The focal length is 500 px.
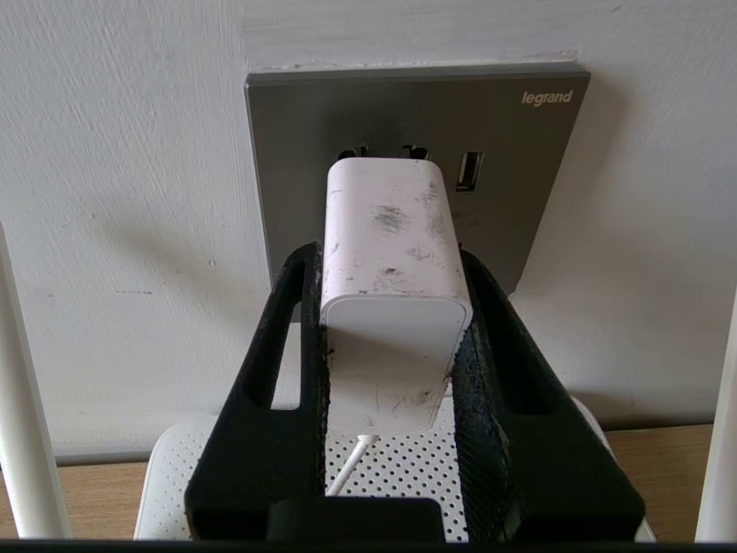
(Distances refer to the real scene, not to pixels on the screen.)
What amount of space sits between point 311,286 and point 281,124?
4.6 centimetres

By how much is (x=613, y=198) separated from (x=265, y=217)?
0.11 m

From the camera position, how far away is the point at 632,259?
0.19 metres

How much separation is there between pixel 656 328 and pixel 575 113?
0.12m

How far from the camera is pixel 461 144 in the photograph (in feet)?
0.46

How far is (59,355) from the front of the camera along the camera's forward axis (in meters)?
0.19

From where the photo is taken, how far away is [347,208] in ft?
0.37

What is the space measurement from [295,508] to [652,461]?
267 mm

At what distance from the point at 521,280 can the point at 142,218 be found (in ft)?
0.44

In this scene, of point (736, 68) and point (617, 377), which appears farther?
point (617, 377)

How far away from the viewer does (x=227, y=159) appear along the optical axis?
0.14m

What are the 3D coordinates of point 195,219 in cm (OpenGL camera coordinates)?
(-5.5, 1.8, -15.6)

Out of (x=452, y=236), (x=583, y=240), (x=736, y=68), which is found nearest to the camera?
(x=452, y=236)

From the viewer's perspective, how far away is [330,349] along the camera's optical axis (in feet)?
0.34

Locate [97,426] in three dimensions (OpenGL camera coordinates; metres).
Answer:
(-0.128, -0.071, -0.227)

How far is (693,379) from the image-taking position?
0.817 feet

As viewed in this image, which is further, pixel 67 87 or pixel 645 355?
pixel 645 355

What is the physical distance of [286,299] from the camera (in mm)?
107

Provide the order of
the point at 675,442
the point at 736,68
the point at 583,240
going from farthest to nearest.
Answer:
the point at 675,442 > the point at 583,240 > the point at 736,68

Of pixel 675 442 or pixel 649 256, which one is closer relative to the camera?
pixel 649 256

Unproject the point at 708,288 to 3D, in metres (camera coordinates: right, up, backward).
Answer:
(0.134, -0.005, -0.203)

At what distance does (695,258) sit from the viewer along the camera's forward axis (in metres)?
0.19

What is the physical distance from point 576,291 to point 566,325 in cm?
2.0
